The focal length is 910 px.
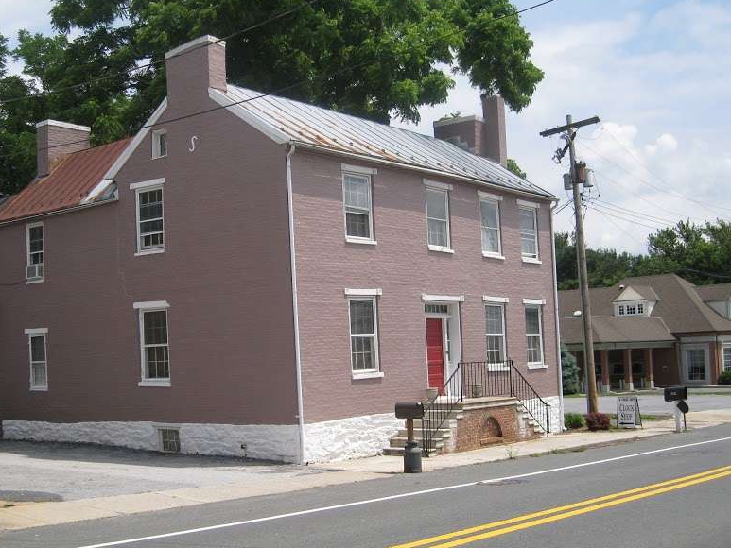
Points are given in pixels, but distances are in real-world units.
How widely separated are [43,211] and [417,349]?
35.5 ft

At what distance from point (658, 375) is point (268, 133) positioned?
148 ft

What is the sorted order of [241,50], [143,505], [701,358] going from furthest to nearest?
[701,358], [241,50], [143,505]

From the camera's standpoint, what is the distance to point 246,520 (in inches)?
457

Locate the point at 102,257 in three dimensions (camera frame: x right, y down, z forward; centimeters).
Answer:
(-666, -42, 2271)

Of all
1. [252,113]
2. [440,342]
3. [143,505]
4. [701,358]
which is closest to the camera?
[143,505]

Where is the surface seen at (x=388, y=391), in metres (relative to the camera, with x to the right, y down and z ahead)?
(0.52, 2.70, 20.87)

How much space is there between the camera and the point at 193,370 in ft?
66.9

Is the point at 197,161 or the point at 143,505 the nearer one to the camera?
the point at 143,505

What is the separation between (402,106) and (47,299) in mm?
15573

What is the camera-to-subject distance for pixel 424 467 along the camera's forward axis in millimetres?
18068

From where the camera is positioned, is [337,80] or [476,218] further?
[337,80]

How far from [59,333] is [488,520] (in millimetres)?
16142

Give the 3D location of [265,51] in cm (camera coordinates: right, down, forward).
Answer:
(-364, -807, 3276)

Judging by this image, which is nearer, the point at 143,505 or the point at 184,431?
the point at 143,505

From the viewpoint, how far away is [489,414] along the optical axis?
22.5 meters

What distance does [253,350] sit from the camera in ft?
63.5

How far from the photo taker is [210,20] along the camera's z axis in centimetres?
3080

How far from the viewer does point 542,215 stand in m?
27.9

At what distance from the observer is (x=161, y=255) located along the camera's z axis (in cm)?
2131

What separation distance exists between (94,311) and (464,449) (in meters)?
9.86

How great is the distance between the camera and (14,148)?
35020mm

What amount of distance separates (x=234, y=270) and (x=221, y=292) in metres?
0.59
